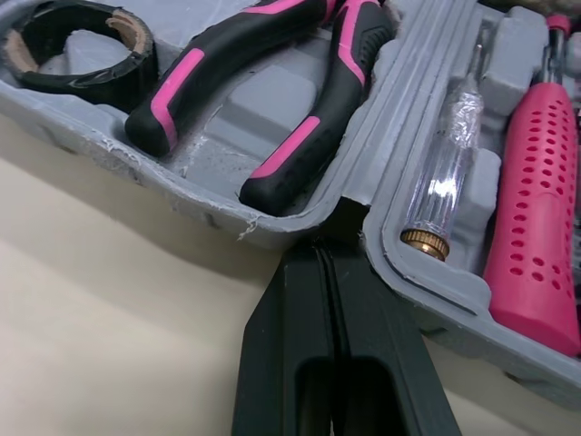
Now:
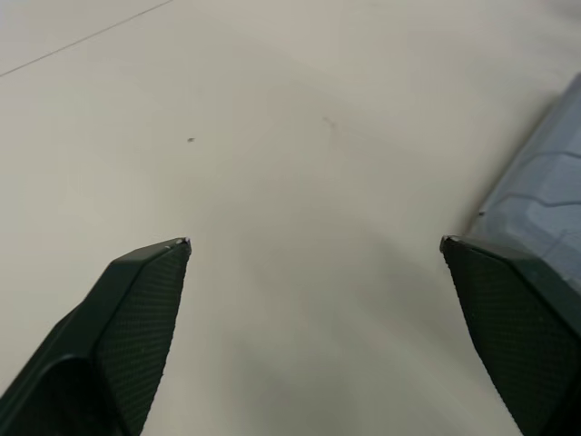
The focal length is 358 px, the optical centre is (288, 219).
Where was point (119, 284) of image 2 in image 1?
on the gripper
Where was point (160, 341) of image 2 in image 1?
on the gripper
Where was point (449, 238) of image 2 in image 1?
on the gripper
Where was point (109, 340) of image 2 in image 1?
on the gripper
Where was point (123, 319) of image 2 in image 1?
on the gripper
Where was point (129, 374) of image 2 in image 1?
on the gripper
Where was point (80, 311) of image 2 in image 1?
on the gripper
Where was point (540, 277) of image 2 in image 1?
on the gripper
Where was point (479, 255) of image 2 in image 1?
on the gripper
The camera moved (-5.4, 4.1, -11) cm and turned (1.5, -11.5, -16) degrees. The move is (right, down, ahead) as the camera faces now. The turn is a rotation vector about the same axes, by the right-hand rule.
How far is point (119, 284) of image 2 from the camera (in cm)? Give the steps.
Match in image 1: it moves with the camera, so can't triangulate
Depth by eye ≈ 6.6 cm
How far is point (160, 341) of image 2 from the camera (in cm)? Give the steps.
Match in image 1: it moves with the camera, so can't triangulate
Depth by eye ≈ 8.0 cm
